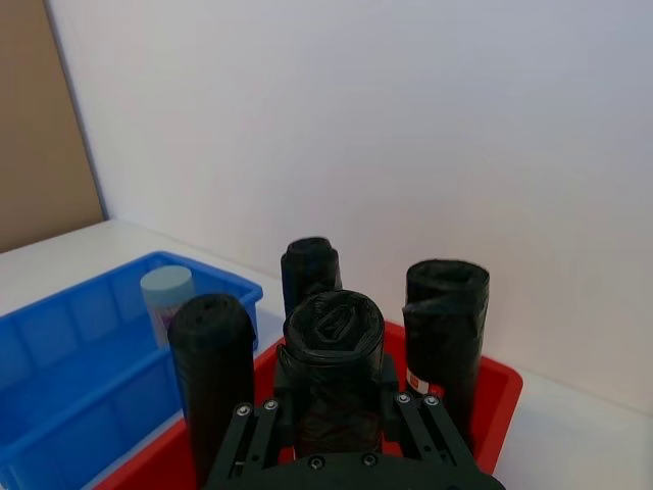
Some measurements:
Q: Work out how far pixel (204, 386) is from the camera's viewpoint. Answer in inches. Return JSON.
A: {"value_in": 7.8}
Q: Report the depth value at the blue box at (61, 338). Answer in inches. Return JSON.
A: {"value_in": 16.1}
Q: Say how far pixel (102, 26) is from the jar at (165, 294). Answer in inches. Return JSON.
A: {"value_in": 18.0}
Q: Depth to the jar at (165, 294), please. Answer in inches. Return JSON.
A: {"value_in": 15.2}
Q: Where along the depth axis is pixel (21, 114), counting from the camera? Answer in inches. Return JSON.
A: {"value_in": 26.1}
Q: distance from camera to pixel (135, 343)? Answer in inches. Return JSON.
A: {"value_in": 17.3}
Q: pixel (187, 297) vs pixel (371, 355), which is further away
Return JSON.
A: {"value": "pixel (187, 297)"}
